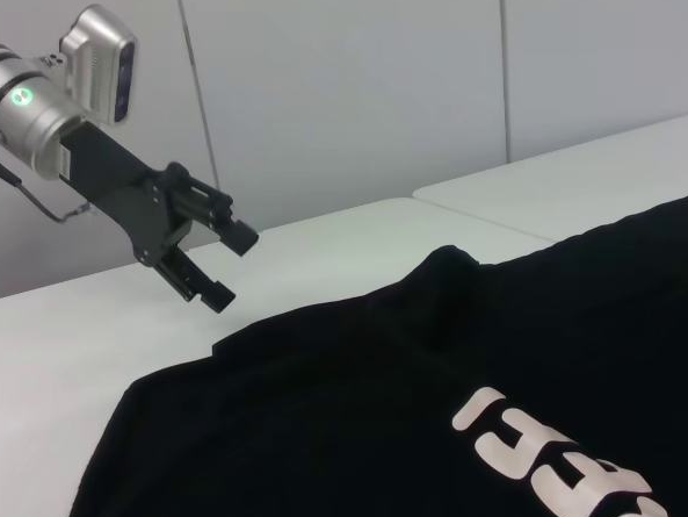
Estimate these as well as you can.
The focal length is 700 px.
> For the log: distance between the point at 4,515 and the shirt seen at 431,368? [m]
roughly 0.249 m
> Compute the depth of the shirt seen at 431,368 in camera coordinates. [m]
roughly 0.429 m
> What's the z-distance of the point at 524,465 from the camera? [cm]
roughly 33.8 cm
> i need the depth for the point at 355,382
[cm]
roughly 43.4 cm
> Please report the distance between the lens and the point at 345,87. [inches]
roughly 34.4 in
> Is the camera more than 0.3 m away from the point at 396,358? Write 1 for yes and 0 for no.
1
